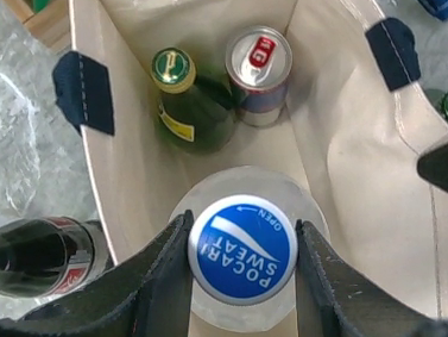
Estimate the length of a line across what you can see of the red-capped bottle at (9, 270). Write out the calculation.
Actual span ≈ 4.4 cm
Opposite edges: (7, 225), (11, 295)
Span in pixels = √((11 - 7)² + (295 - 225)²) = 70 px
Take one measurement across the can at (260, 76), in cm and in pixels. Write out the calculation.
Actual span ≈ 4.5 cm
Opposite edges: (229, 76), (288, 76)
Span in pixels = 288 - 229 = 59 px
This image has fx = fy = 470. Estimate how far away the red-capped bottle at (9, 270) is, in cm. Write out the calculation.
Distance = focal length × actual span / span in pixels = 470 × 4.4 / 70 = 29.5 cm
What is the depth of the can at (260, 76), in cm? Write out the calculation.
Distance = focal length × actual span / span in pixels = 470 × 4.5 / 59 = 35.8 cm
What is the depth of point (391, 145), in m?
0.27
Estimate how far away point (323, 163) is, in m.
0.43
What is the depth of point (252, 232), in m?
0.12
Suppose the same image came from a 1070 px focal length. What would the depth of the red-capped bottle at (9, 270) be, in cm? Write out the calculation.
Distance = focal length × actual span / span in pixels = 1070 × 4.4 / 70 = 67.3 cm
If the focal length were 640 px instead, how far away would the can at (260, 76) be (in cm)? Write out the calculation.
Distance = focal length × actual span / span in pixels = 640 × 4.5 / 59 = 48.8 cm
